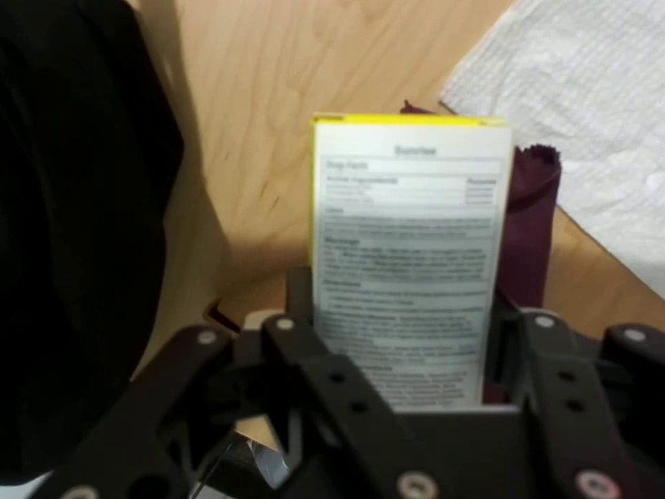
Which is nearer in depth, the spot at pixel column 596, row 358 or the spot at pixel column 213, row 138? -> spot at pixel column 596, row 358
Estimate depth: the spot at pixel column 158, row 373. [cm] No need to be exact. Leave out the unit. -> 10
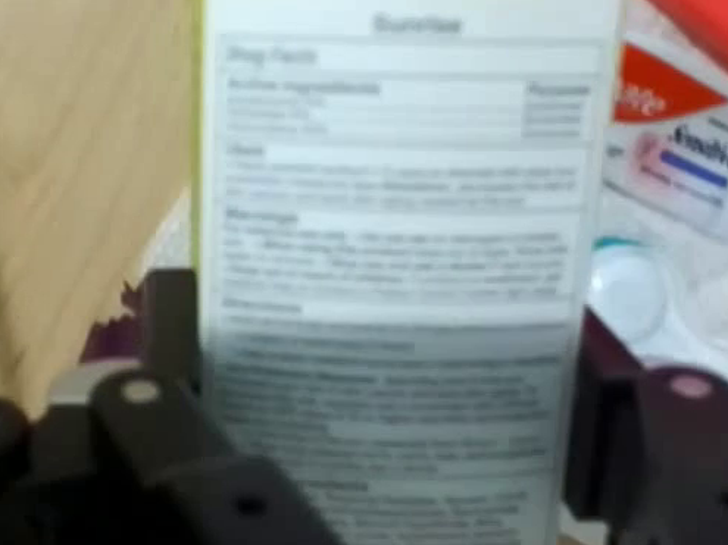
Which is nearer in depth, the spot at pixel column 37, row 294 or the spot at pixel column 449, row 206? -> spot at pixel column 449, row 206
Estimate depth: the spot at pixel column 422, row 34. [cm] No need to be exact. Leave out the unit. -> 13
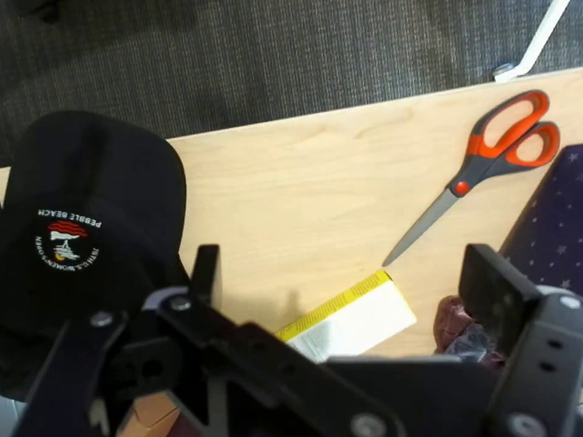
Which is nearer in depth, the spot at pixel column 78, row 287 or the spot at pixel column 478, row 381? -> spot at pixel column 478, row 381
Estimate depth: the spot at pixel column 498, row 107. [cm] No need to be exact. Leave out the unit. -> 42
